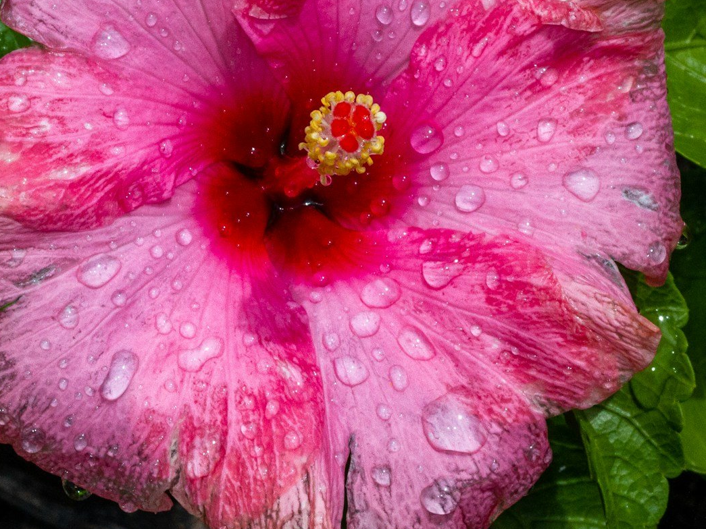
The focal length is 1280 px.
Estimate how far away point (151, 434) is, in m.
0.199
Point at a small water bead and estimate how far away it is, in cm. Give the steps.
Position in the image: (452, 426)
Opposite edges: (425, 406), (480, 447)
Apparent span = sqrt((480 - 425)**2 + (447 - 406)**2) = 69 px
Physical span ~ 1.1 cm
Depth = focal length * physical span / apparent span = 1280 * 1.1 / 69 = 20.4 cm
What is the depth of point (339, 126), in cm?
21.8
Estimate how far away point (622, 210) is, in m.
0.213
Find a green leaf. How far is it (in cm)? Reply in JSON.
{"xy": [642, 436], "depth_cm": 23.5}
